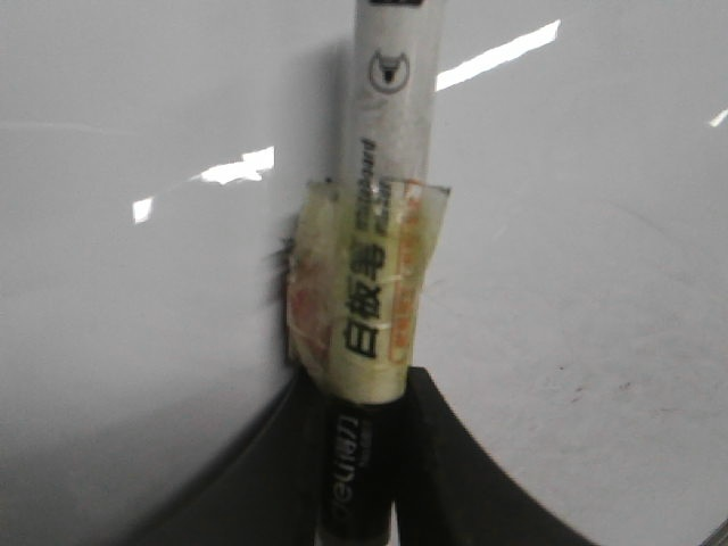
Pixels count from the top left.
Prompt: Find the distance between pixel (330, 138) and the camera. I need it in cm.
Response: 11.3 cm or so.

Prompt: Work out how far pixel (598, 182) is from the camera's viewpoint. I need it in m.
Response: 0.147 m.

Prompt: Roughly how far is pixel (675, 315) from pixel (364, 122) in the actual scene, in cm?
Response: Roughly 13.1 cm in a straight line.

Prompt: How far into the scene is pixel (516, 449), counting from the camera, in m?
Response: Estimated at 0.152 m.

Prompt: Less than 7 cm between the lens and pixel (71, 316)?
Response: Nope.

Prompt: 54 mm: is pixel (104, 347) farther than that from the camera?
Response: Yep.

